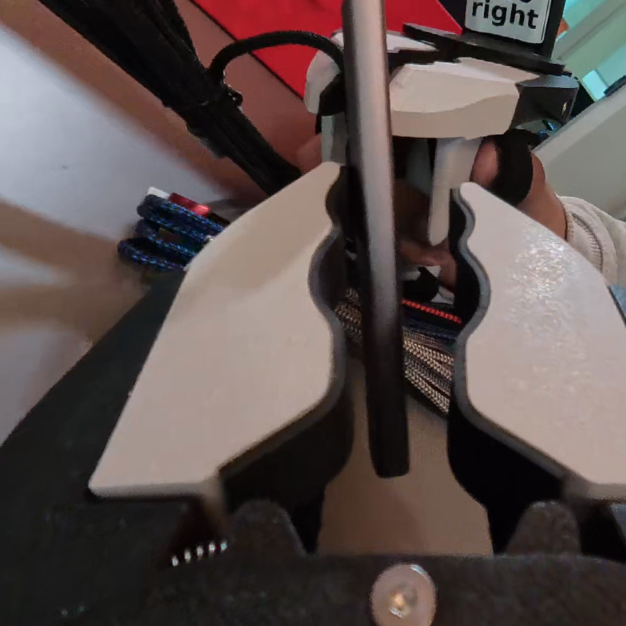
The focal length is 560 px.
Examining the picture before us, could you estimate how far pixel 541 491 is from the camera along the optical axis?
0.219 ft

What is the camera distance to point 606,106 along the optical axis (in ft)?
8.85

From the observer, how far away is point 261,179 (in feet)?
0.60

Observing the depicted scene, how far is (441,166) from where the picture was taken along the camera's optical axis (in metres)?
0.16

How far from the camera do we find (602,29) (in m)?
3.35

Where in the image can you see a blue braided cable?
[165,238]

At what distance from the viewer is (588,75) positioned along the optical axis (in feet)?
12.82

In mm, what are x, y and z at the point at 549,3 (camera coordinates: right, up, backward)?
(104, 136, -211)

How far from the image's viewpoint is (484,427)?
0.07 metres

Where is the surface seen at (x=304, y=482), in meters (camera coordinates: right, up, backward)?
(0.000, -0.021, -0.077)

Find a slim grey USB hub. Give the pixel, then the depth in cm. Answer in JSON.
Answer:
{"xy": [372, 239], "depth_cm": 12.0}

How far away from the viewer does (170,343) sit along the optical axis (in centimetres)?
8.9
